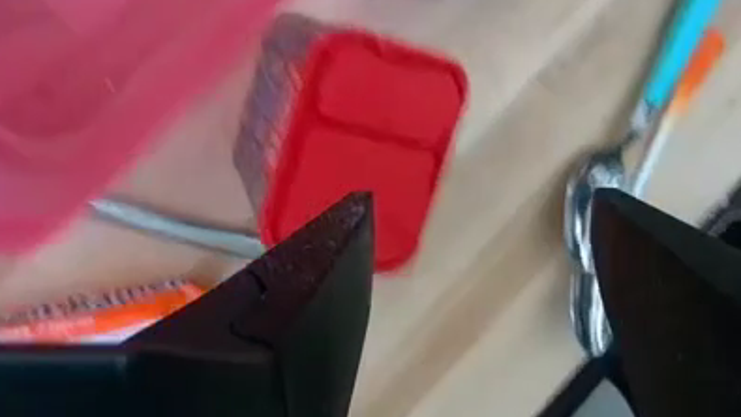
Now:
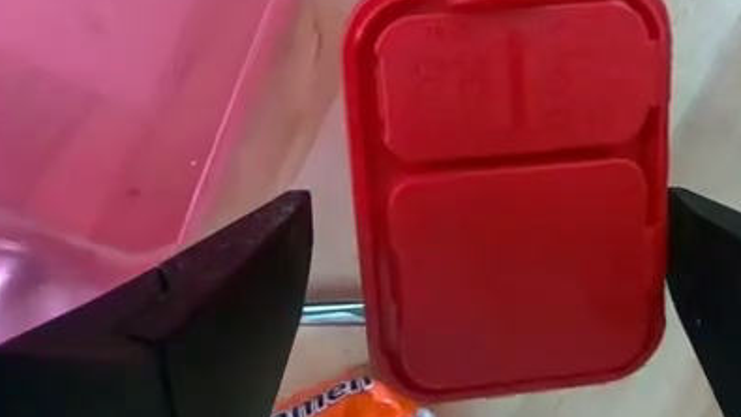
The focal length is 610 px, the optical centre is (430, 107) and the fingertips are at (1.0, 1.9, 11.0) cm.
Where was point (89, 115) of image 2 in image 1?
[37, 20]
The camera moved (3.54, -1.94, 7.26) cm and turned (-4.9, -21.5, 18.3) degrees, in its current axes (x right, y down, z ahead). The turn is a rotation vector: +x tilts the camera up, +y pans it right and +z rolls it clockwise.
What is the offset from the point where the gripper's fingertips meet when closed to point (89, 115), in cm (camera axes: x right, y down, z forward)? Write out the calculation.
Same point in image 1: (37, 20)
Lens distortion: small
Corrected for the turn = (37, 20) rotated by (4.9, 21.5, -18.3) degrees = (290, 61)
Shift in x = 290 - 89 = 201 px
Pixels from centre = 290 - 430 = -140 px
Depth = (focal length * move right - pixels from centre * move ahead) / shift = (610 * 3.54 - (-140) * 7.26) / 201 = (2159.4 - (-1016.4)) / 201 = 3175.8 / 201 = 15.8 cm
Right of the camera = (x - centre x) * depth / focal length = (89 - 430) * 15.8 / 610 = -8.8 cm
Down from the camera = (y - centre y) * depth / focal length = (115 - 107) * 15.8 / 610 = 0.2 cm
From the fingertips = (right, down, depth) - fingertips = (-8.8, 0.2, 15.8) - (1.0, 1.9, 11.0) = (-9.8, -1.7, 4.8) cm
Between the fingers? no
